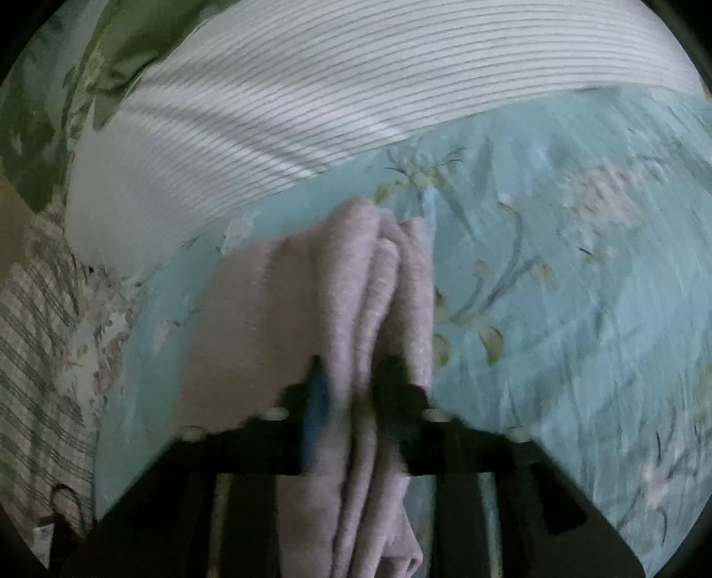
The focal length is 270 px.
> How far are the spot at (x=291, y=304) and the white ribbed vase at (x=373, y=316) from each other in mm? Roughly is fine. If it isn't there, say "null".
null
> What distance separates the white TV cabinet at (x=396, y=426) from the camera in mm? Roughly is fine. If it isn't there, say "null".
null
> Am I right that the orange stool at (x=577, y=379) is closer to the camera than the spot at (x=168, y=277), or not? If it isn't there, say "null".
null
> Which of the spot at (x=357, y=479) and the teal sheet at (x=556, y=311) is at the greater distance from the camera? If it isn't there, say "null".
teal sheet at (x=556, y=311)
